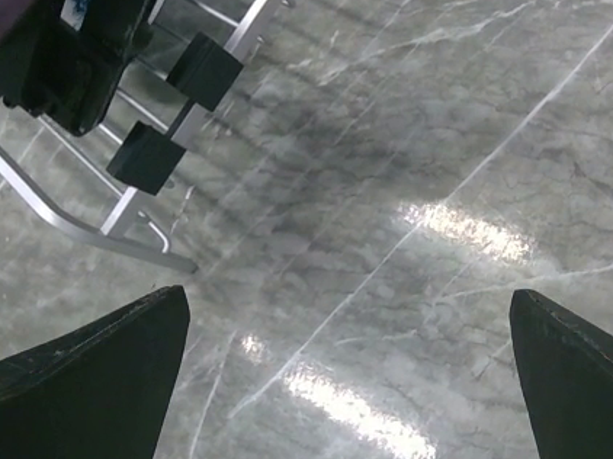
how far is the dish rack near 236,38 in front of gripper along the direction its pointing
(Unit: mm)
182 millimeters.

